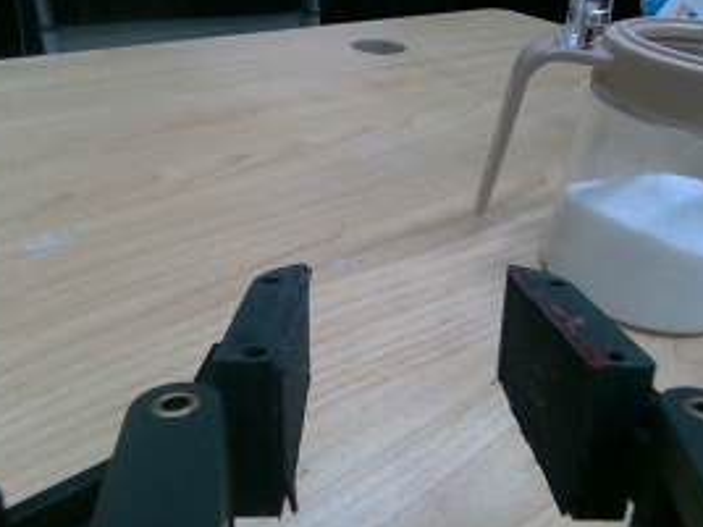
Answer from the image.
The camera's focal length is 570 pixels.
The camera depth at pixel (360, 271) is 232 mm.
The depth of pixel (334, 22) exceeds that of pixel (562, 391) by 1719 mm.
The direct distance between pixel (525, 234) and pixel (360, 271) works out to 84 mm.
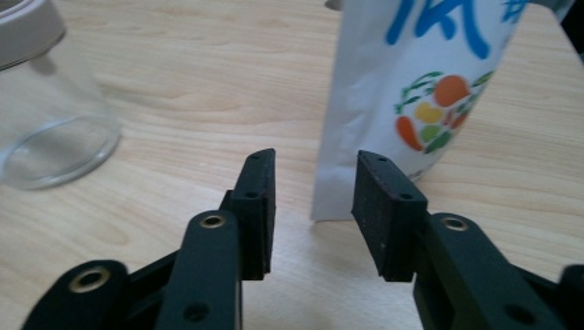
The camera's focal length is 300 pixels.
The camera depth at pixel (59, 158) is 176 mm.
The depth of pixel (496, 91) exceeds that of pixel (251, 315) by 117 mm.
The direct distance between pixel (496, 91) and pixel (251, 315) works out to 258 mm.
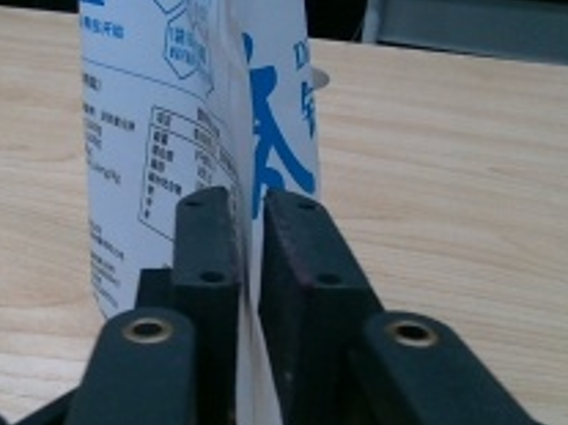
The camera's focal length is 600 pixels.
The camera depth at pixel (64, 300) is 231 mm.
The depth of pixel (511, 215) exceeds that of pixel (20, 333) by 85 mm.
The direct distance between pixel (50, 272) and pixel (218, 102) works out to 164 mm.
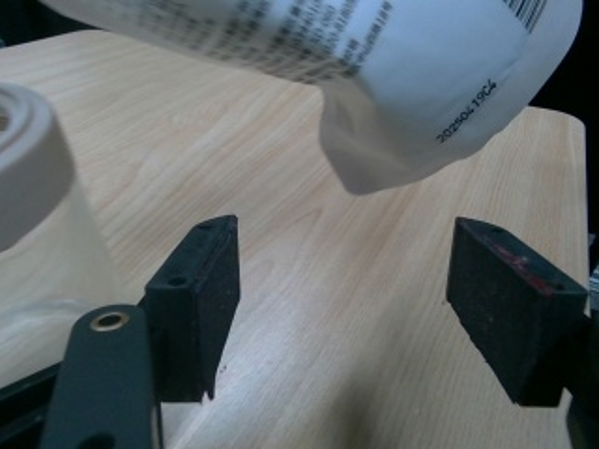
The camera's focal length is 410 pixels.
The camera depth at pixel (25, 101) is 107 mm.
The depth of pixel (36, 64) exceeds that of pixel (178, 421) by 291 mm.
The direct distance between pixel (120, 285) and pixel (36, 64) works out to 367 mm.
